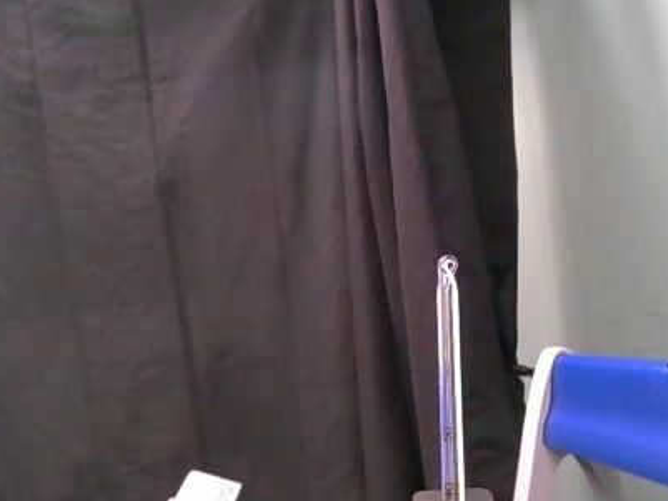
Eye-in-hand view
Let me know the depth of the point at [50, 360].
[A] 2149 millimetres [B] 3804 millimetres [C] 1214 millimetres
C
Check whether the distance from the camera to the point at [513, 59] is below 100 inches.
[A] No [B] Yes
B
